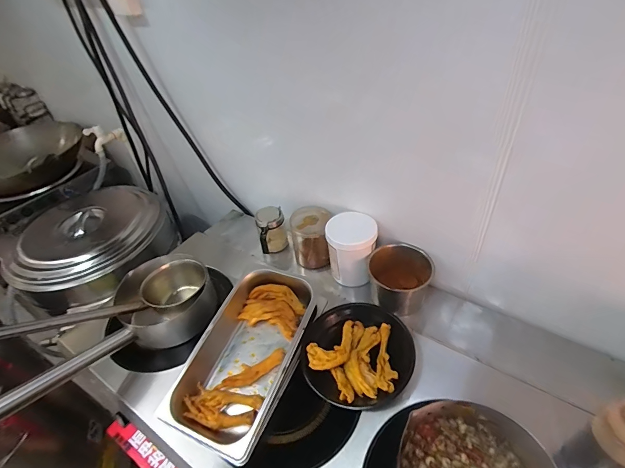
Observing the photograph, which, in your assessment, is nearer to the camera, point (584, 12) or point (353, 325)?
point (353, 325)

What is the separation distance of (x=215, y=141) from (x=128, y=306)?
0.751 meters

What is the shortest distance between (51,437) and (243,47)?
1.351 meters

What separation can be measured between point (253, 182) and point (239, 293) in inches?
28.07

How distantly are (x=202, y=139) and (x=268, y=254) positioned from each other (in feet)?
1.882

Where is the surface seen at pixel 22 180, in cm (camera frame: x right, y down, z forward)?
(-107.5, -19.7, 128.7)

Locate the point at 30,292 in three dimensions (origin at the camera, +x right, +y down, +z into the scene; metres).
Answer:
(-0.766, 0.159, 0.945)

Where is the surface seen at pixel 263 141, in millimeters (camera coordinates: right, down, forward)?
(-195, -371, 1387)

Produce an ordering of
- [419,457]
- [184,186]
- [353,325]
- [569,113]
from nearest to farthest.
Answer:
[419,457]
[353,325]
[569,113]
[184,186]

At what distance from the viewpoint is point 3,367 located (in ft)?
2.868

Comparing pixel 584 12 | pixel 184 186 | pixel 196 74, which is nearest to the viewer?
pixel 584 12

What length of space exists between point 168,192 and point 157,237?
332 mm

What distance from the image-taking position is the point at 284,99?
1.326 metres

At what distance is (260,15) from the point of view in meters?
1.119

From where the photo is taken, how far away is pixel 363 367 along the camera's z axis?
24.50 inches

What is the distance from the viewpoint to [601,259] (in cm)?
94.0

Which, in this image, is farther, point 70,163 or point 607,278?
point 70,163

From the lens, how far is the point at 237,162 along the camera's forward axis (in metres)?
1.379

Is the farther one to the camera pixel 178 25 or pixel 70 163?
pixel 70 163

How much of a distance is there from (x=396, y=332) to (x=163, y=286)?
0.562 m

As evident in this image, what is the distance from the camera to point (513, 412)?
0.879 metres

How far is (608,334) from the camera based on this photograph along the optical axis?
89.3 cm

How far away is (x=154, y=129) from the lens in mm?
1133
